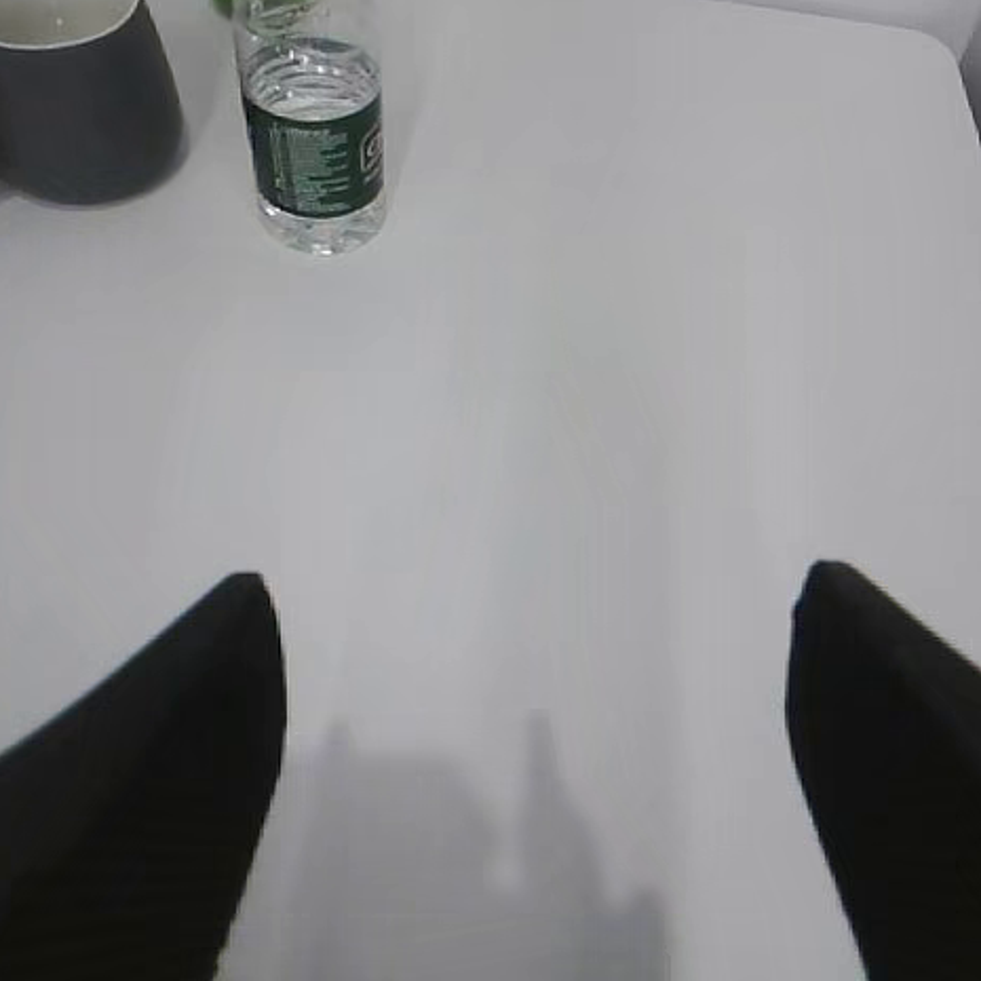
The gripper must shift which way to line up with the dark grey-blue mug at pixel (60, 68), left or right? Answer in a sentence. The dark grey-blue mug at pixel (60, 68) lies to the gripper's left.
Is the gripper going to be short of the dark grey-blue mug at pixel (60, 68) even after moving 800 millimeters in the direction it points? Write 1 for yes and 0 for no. 0
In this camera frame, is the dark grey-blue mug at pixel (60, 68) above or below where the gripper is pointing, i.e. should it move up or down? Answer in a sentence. To point straight at the dark grey-blue mug at pixel (60, 68), the robot's hand shifts in its camera picture up.
